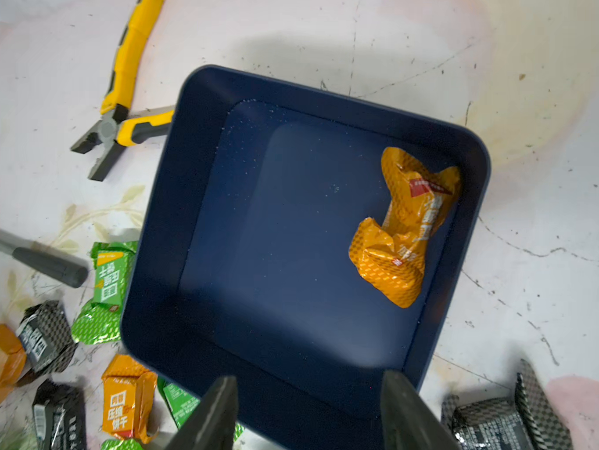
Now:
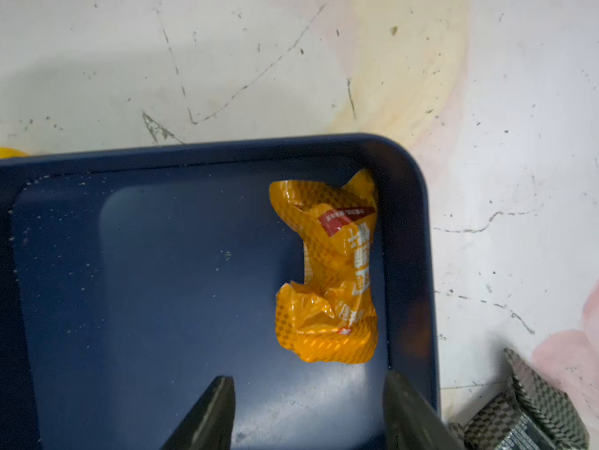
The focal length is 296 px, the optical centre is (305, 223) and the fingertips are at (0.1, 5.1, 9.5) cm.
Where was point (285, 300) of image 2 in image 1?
[365, 227]
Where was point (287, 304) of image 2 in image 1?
[365, 230]
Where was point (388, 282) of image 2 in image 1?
[442, 257]
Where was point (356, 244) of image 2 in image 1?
[428, 207]
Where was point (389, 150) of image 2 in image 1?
[473, 144]
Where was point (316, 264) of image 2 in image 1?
[393, 219]
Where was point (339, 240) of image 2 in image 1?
[417, 203]
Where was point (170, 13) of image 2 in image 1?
[363, 23]
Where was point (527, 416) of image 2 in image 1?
[520, 417]
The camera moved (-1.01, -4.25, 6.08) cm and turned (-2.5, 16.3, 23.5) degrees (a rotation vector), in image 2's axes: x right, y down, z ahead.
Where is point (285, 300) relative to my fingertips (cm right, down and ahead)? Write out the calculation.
Match in image 1: (365, 227)
Lens distortion: small
Corrected for the turn = (365, 227) rotated by (2.5, -16.3, -23.5) degrees = (276, 207)
Shift in y = 207 - 300 = -93 px
Pixels from centre = 207 - 223 = -16 px
Depth = (focal length · move down - pixels from centre · move ahead) / shift = (296 · (-4.25) - (-16) · 6.08) / (-93) = (-1258 - (-97.28)) / (-93) = -1160.72 / (-93) = 12.5 cm
Right of the camera ≈ -0.8 cm
Down from the camera ≈ 3.0 cm
From the fingertips = (right, down, depth) - fingertips = (-0.8, 3.0, 12.5) - (0.1, 5.1, 9.5) = (-0.9, -2.1, 3.0) cm
Between the fingers? no
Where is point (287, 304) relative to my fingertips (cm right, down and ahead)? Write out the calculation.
Match in image 1: (365, 230)
Lens distortion: small
Corrected for the turn = (365, 230) rotated by (2.5, -16.3, -23.5) degrees = (277, 210)
Shift in y = 210 - 304 = -94 px
Pixels from centre = 210 - 223 = -13 px
Depth = (focal length · move down - pixels from centre · move ahead) / shift = (296 · (-4.25) - (-13) · 6.08) / (-94) = (-1258 - (-79.04)) / (-94) = -1178.96 / (-94) = 12.5 cm
Right of the camera ≈ -0.8 cm
Down from the camera ≈ 3.2 cm
From the fingertips = (right, down, depth) - fingertips = (-0.8, 3.2, 12.5) - (0.1, 5.1, 9.5) = (-0.9, -1.9, 3.0) cm
Between the fingers? no
